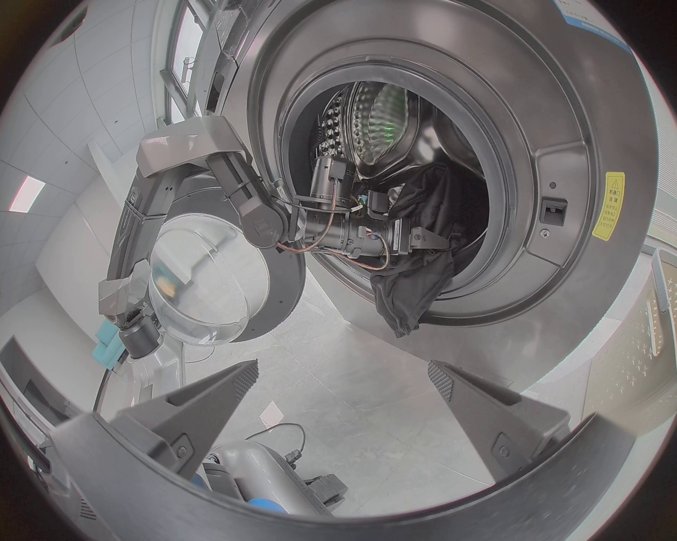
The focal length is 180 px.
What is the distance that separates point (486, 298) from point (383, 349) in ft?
1.383

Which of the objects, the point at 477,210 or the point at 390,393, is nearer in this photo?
the point at 477,210

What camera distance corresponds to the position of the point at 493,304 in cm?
18.3

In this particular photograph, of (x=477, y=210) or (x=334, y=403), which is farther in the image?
(x=334, y=403)

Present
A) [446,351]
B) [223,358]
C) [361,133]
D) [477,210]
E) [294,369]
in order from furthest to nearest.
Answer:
[223,358] → [294,369] → [361,133] → [446,351] → [477,210]

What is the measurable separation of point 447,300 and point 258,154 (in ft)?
1.279

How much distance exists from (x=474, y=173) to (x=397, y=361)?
52.7 centimetres

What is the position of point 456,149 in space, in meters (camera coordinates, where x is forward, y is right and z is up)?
(0.294, 0.239, 0.248)

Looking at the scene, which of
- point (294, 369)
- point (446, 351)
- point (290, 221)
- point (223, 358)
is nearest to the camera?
point (290, 221)

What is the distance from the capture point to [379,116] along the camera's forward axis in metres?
0.361

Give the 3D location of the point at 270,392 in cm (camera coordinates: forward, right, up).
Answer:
(58.1, -25.6, -45.9)

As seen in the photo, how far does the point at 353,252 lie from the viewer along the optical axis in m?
0.228

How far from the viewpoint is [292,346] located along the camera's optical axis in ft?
2.341

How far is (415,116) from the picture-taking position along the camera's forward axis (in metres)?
0.296

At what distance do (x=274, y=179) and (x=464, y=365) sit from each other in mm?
551

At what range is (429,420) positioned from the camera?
340 mm

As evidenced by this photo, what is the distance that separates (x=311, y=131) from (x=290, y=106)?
3.16 inches

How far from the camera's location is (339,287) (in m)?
0.471

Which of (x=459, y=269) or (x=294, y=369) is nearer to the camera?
(x=459, y=269)

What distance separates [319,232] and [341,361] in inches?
19.96

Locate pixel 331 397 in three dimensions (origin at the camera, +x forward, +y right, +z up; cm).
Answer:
(49.3, -2.4, -39.2)

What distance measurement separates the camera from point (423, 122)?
295 millimetres

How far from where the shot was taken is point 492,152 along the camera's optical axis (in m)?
0.093
